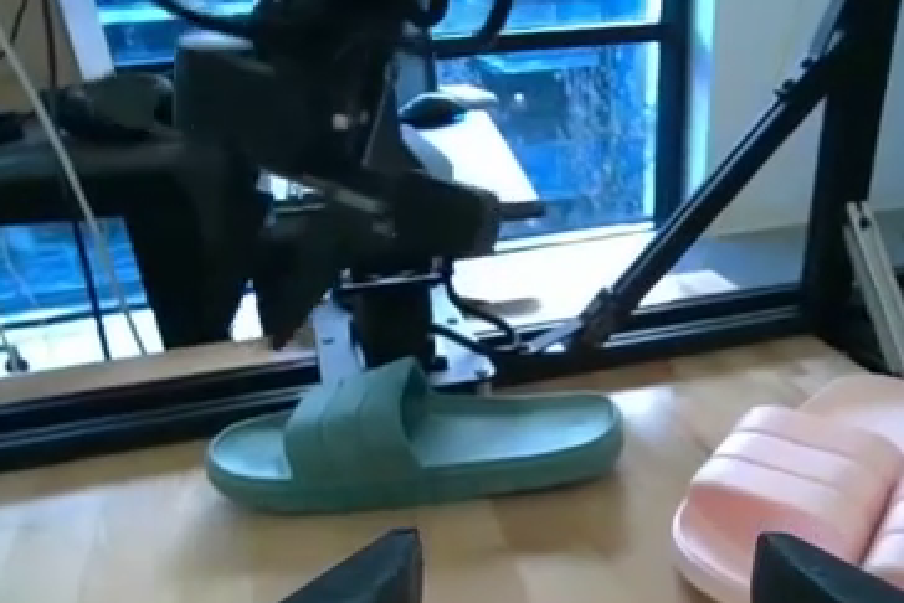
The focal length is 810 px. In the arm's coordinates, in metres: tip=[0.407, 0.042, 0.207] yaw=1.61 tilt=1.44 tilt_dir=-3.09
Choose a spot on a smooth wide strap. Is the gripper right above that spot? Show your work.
Smooth wide strap: pixel (353, 418)
Spot straight below the gripper: below the image
Offset right in the image ≈ -0.122 m
Offset up in the image ≈ 0.342 m
Image right, in the arm's axes = (cos(yaw), sin(yaw)) = (cos(1.61), sin(1.61)) = (-0.039, 0.999)
Image up, in the arm's axes = (-sin(yaw), cos(yaw)) = (-0.999, -0.039)
Move = offset right · image right + offset up · image up = -0.122 · (-0.039, 0.999) + 0.342 · (-0.999, -0.039) = (-0.337, -0.135) m
Goal = tip + move = (0.407, 0.042) + (-0.337, -0.135) = (0.070, -0.093) m
Distance to move = √((-0.337)² + (-0.135)²) = 0.363 m
Lined up (within 0.02 m)? 0.363 ≥ 0.02, so no
